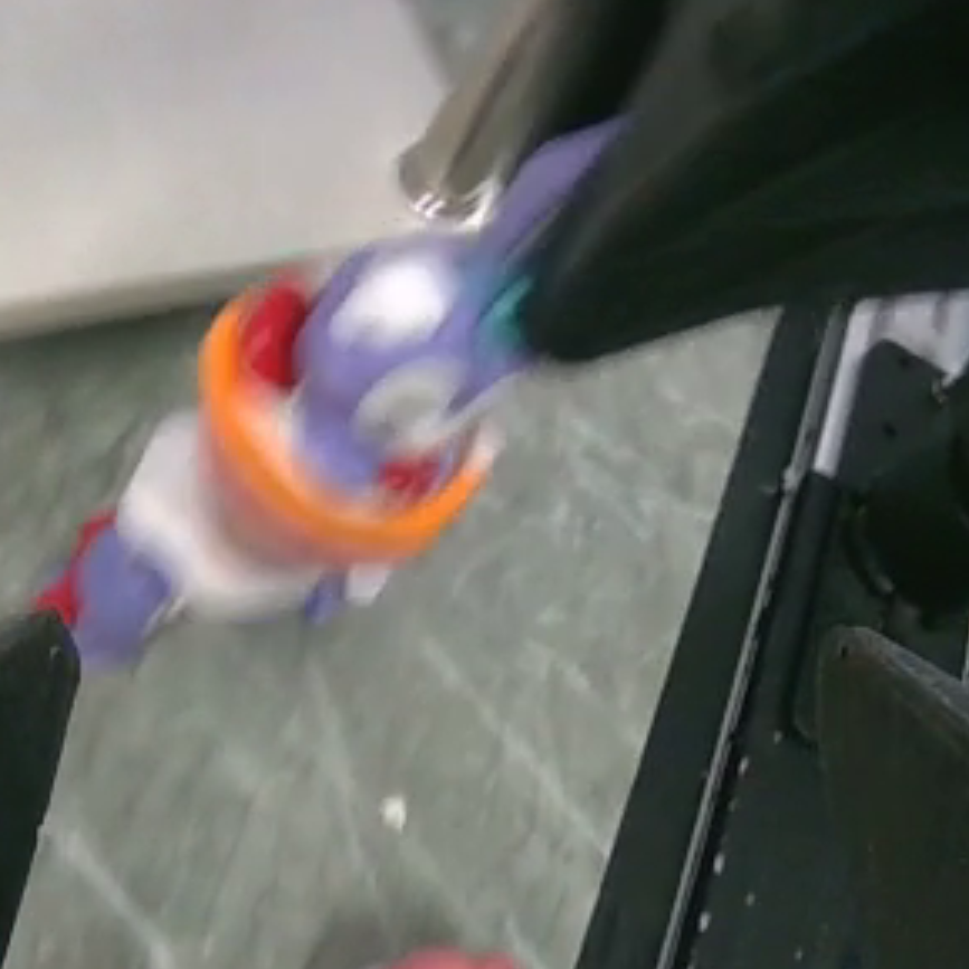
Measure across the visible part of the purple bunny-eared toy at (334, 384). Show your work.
True size ~ 4.6 cm
Edges: (223, 314), (480, 478)
Apparent size = sqrt((480 - 223)**2 + (478 - 314)**2) = 305 px
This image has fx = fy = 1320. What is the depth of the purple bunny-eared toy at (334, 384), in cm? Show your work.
Depth = focal length * true size / apparent size = 1320 * 4.6 / 305 = 19.9 cm
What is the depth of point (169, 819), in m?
0.38
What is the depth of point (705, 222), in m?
0.16
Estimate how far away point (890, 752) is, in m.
0.12
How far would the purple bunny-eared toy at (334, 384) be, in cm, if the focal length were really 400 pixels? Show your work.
Depth = focal length * true size / apparent size = 400 * 4.6 / 305 = 6.0 cm
